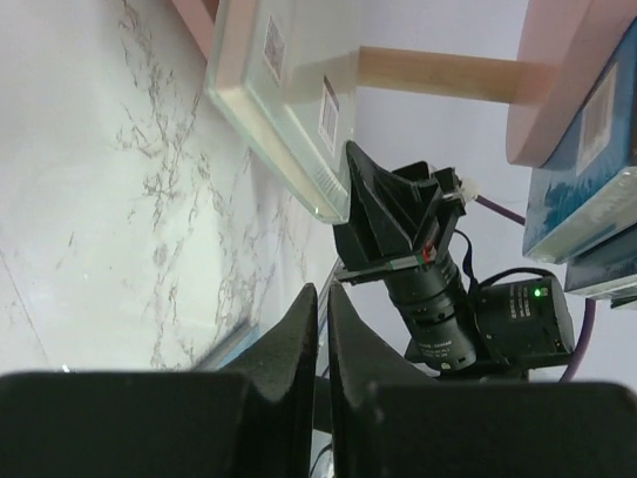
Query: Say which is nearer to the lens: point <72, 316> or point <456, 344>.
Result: point <72, 316>
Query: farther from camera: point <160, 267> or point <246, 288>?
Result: point <246, 288>
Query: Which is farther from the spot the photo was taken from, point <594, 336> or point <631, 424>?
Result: point <594, 336>
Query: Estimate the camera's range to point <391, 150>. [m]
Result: 0.685
